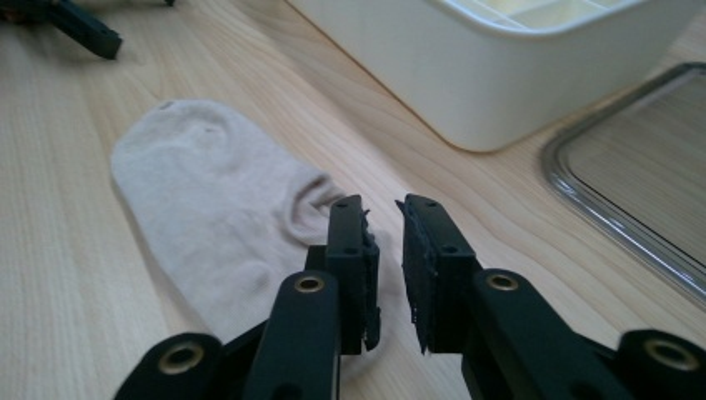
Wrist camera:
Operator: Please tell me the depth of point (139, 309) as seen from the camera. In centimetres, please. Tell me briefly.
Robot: Point (139, 309) sits 15.2 centimetres from the camera.
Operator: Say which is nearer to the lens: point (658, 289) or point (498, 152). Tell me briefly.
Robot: Checking point (658, 289) against point (498, 152), the one with less depth is point (658, 289).
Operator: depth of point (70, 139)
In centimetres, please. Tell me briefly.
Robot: Seen from the camera, point (70, 139) lies at a depth of 21.8 centimetres.
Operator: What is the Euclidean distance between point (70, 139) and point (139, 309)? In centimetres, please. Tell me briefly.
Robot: Going straight from point (70, 139) to point (139, 309) covers 13.4 centimetres.
